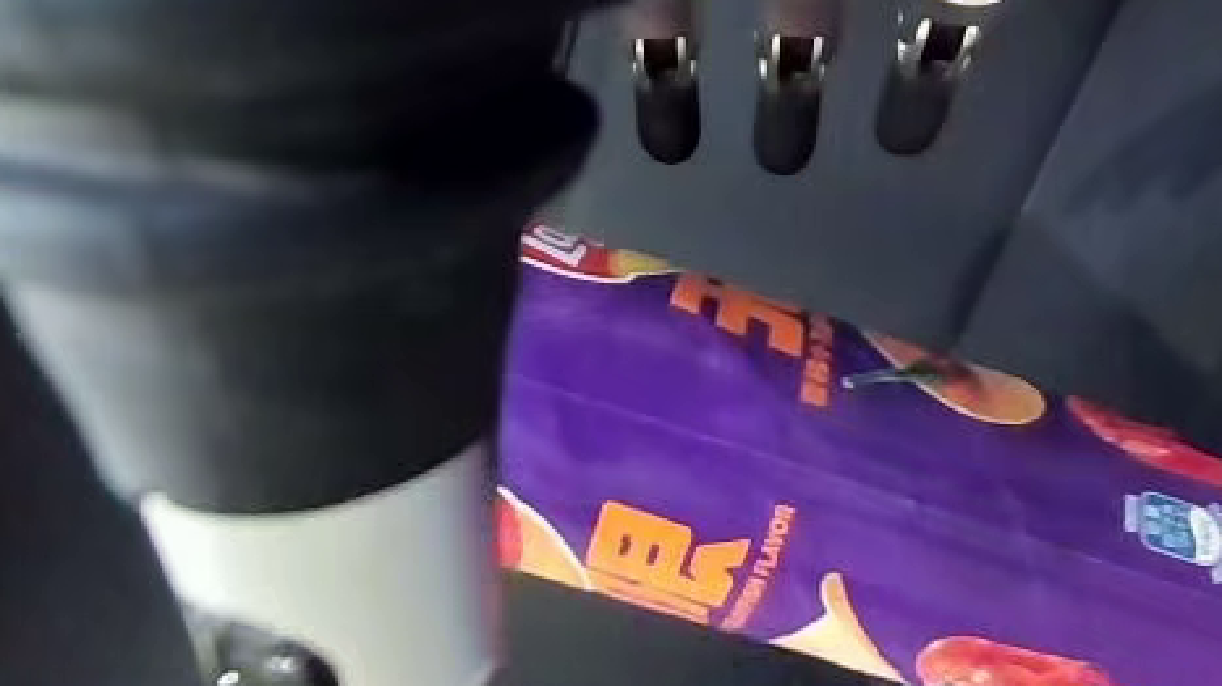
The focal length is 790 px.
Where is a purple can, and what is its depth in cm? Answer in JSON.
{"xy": [728, 459], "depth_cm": 12.4}
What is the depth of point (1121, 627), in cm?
12.7
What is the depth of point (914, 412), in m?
0.133
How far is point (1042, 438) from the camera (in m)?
0.135
